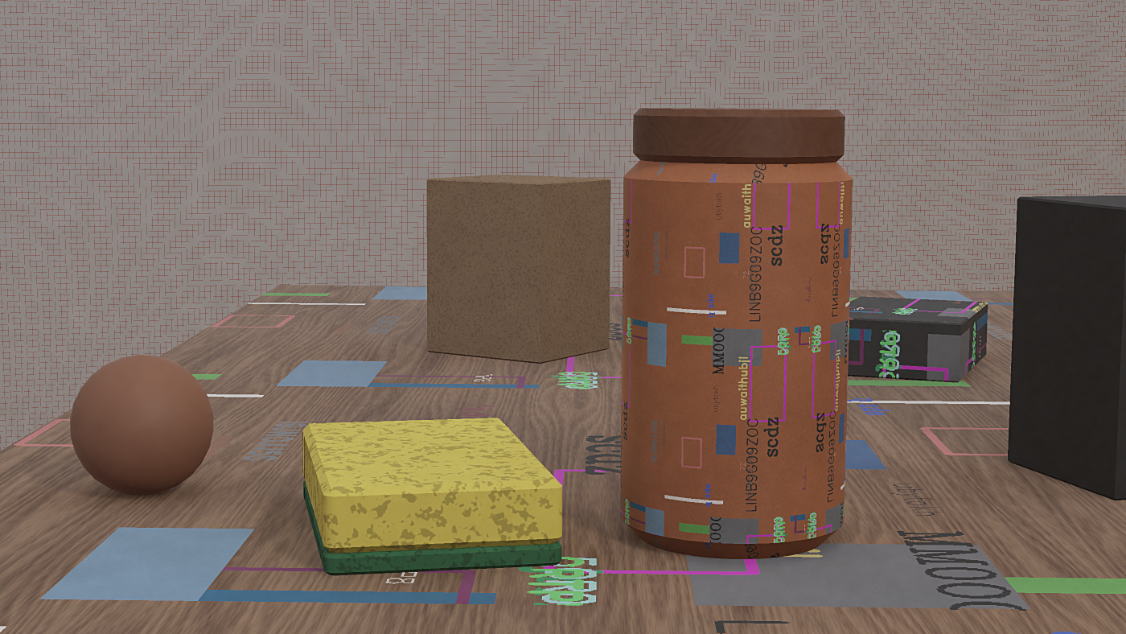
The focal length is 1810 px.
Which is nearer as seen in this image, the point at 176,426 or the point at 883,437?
the point at 176,426

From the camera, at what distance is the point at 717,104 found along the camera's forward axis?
406.9 centimetres

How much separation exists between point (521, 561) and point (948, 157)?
12.699ft

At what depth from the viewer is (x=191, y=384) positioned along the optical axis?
23.05 inches

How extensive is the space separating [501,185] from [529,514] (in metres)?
0.403

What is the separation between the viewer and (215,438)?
2.261ft

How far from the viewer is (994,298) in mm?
1183

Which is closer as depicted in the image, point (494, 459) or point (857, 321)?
point (494, 459)

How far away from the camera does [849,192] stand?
518 millimetres

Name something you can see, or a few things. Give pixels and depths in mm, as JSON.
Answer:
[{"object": "jar", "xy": [735, 331], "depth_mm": 501}, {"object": "ball", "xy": [141, 425], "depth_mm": 569}]

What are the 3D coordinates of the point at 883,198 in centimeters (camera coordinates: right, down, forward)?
(74.6, -27.6, 420.6)

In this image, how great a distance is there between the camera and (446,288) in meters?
0.912

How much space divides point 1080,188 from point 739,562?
4.029 meters

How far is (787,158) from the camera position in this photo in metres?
0.500

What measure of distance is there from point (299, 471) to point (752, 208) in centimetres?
21.3

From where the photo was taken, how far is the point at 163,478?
0.579 meters

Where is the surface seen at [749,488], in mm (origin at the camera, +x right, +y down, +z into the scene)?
(52, 48, 506)

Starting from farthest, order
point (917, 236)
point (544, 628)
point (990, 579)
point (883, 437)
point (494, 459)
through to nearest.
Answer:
point (917, 236) → point (883, 437) → point (494, 459) → point (990, 579) → point (544, 628)
